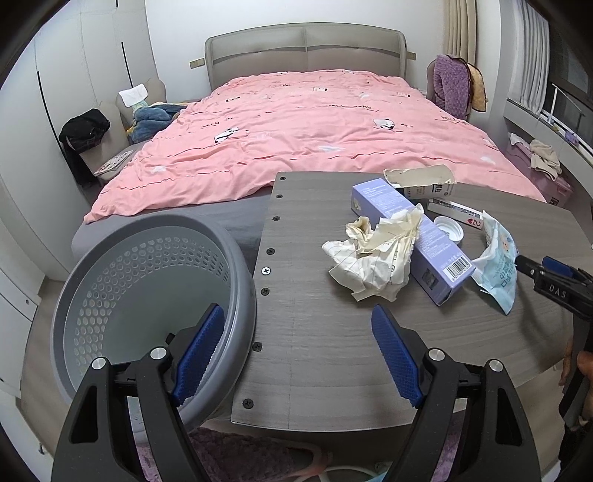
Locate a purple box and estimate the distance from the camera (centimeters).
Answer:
[426, 237], 18.6 centimeters

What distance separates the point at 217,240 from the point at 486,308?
0.281 m

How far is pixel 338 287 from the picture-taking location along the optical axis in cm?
19.8

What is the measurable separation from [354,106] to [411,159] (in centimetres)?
54.6

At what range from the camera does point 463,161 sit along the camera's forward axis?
20.46 inches

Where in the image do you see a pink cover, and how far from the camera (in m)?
(314, 125), 0.674 m

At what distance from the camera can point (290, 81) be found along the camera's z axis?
55.67 inches

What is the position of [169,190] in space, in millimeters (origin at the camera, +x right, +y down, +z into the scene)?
(-343, -169, 528)

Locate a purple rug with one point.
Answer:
(240, 456)

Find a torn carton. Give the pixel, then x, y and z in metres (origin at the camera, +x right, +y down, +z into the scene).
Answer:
[423,177], at (0.143, -0.087, 0.222)

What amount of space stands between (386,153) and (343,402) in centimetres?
56.6

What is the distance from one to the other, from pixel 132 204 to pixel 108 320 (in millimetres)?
441

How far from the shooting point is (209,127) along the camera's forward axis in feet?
2.668

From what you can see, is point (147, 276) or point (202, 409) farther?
point (147, 276)

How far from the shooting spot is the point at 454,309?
0.563ft

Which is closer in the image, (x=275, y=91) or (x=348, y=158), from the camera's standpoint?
(x=348, y=158)

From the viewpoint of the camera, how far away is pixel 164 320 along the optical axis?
344 mm

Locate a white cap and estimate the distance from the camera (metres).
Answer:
[449,228], 0.228 metres

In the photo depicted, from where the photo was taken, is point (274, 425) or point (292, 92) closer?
point (274, 425)

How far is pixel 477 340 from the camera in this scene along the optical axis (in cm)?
14.8

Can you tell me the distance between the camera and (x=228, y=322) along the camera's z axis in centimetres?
15.6

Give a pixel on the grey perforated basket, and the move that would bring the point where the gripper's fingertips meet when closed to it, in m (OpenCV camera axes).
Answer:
(237, 251), offset (-0.055, -0.036, 0.071)

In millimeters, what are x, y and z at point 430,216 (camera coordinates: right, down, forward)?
(165, -46, 248)
